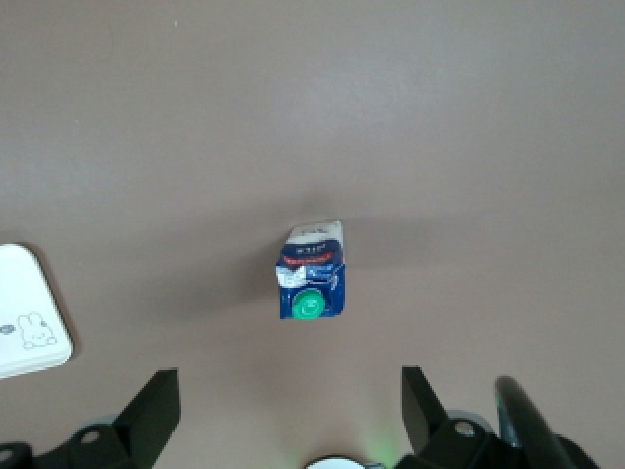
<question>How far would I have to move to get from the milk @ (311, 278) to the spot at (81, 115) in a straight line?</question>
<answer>17.0 inches</answer>
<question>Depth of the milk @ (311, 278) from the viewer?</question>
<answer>15.7 inches</answer>
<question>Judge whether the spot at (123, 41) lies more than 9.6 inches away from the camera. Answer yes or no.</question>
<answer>Yes</answer>
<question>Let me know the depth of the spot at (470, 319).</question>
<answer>24.5 inches</answer>
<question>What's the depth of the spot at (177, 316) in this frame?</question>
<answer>24.7 inches</answer>
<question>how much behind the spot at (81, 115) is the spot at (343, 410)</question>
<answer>4.8 inches</answer>
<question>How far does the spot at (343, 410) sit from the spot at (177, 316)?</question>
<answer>13.2 inches</answer>
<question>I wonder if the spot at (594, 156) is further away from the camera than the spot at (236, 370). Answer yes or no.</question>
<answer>No</answer>
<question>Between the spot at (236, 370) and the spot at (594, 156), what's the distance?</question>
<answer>25.9 inches</answer>
